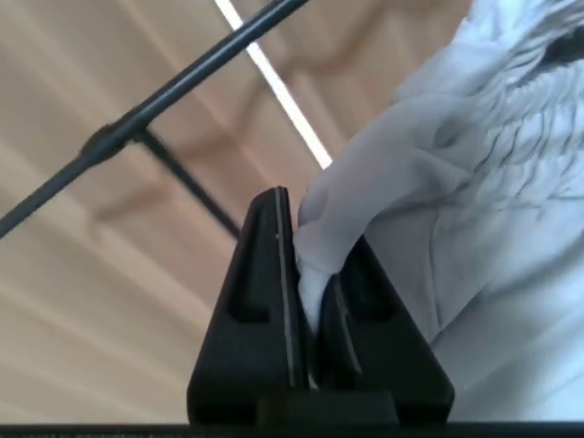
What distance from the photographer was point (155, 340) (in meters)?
0.98

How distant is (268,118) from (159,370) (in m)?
0.75

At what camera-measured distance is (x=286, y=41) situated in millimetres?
623

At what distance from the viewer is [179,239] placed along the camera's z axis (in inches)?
32.04

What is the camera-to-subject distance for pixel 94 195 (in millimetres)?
684

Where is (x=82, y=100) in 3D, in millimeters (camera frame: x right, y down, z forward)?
(-328, -185, 597)

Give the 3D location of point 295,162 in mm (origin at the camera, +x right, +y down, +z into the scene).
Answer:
(2, -110, 775)

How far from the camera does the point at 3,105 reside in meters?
0.57

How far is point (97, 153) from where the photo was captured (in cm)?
47.7

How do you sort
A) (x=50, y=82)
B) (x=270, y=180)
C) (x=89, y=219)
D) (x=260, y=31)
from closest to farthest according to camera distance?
(x=260, y=31) < (x=50, y=82) < (x=89, y=219) < (x=270, y=180)

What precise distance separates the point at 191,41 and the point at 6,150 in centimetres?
33.6

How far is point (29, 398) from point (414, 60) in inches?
47.27

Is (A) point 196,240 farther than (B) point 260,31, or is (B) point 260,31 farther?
(A) point 196,240

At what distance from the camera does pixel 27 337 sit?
0.87 m

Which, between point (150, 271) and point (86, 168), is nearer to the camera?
point (86, 168)

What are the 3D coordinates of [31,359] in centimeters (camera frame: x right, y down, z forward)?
(-62.8, 33.8, 90.8)

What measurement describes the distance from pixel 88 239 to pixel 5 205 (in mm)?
153

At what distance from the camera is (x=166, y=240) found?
2.607 ft

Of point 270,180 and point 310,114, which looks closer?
point 310,114

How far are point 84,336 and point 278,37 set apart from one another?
780 millimetres

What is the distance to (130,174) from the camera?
71.1 centimetres

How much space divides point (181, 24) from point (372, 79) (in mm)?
343

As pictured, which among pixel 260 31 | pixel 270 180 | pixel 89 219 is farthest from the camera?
pixel 270 180
